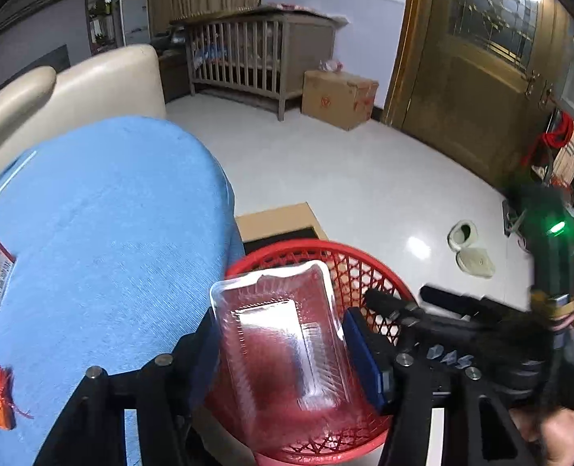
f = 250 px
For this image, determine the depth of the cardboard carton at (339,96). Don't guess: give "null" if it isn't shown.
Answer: About 1.58 meters.
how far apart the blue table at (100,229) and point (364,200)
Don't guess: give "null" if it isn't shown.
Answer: About 1.17 meters.
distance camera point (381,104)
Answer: About 1.80 meters.
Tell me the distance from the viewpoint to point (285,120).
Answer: About 1.78 meters.
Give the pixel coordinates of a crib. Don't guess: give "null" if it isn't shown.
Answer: (258,52)
